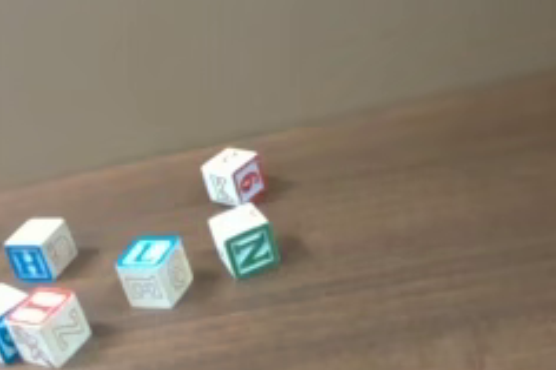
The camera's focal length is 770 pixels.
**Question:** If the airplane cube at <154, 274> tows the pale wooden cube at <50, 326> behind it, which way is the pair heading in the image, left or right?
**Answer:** right

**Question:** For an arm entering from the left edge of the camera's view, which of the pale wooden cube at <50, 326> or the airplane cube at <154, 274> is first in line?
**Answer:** the pale wooden cube

